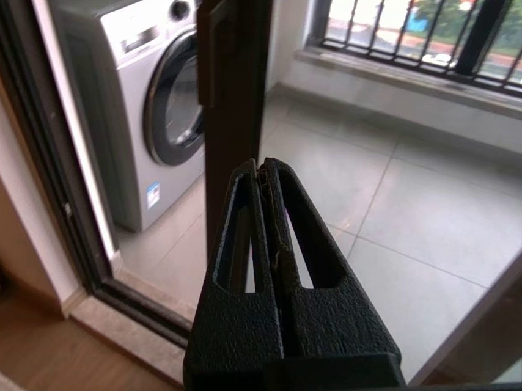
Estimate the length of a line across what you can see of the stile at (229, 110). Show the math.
True size ~ 8.5 cm
Opposite edges: (203, 108), (262, 114)
Apparent size = sqrt((262 - 203)**2 + (114 - 108)**2) = 59 px
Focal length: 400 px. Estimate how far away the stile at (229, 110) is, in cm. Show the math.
Depth = focal length * true size / apparent size = 400 * 8.5 / 59 = 57.6 cm
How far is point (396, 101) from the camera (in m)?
2.05
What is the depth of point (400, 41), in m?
2.08
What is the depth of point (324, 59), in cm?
212.5
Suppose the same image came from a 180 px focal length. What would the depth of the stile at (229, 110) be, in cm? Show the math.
Depth = focal length * true size / apparent size = 180 * 8.5 / 59 = 25.9 cm
